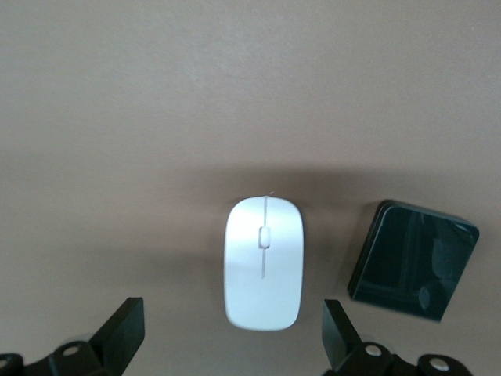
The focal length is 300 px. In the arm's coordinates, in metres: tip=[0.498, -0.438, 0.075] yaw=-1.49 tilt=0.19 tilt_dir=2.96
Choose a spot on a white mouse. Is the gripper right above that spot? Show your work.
White mouse: at (264, 262)
Going straight down, the gripper lands at: (242, 252)
Gap right in the picture ≈ 0.015 m
Gap up in the picture ≈ -0.008 m
Picture right, in the arm's axes = (cos(yaw), sin(yaw)) = (cos(-1.49), sin(-1.49)) = (0.081, -0.997)
Picture up, in the arm's axes = (-sin(yaw), cos(yaw)) = (0.997, 0.081)
Move = gap right · picture right + gap up · picture up = 0.015 · (0.081, -0.997) + (-0.008) · (0.997, 0.081) = (-0.007, -0.016) m
Goal = tip + move = (0.498, -0.438) + (-0.007, -0.016) = (0.491, -0.454) m
Distance to move = √((-0.007)² + (-0.016)²) = 0.017 m
Lined up (within 0.02 m)? 0.017 < 0.02, so yes
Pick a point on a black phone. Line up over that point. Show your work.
Black phone: at (412, 262)
Going straight down, the gripper lands at: (242, 252)
Gap right in the picture ≈ 0.128 m
Gap up in the picture ≈ -0.012 m
Picture right, in the arm's axes = (cos(yaw), sin(yaw)) = (cos(-1.49), sin(-1.49)) = (0.081, -0.997)
Picture up, in the arm's axes = (-sin(yaw), cos(yaw)) = (0.997, 0.081)
Move = gap right · picture right + gap up · picture up = 0.128 · (0.081, -0.997) + (-0.012) · (0.997, 0.081) = (-0.002, -0.129) m
Goal = tip + move = (0.498, -0.438) + (-0.002, -0.129) = (0.496, -0.567) m
Distance to move = √((-0.002)² + (-0.129)²) = 0.129 m
Lined up before the move (within 0.02 m)? 0.129 ≥ 0.02, so no
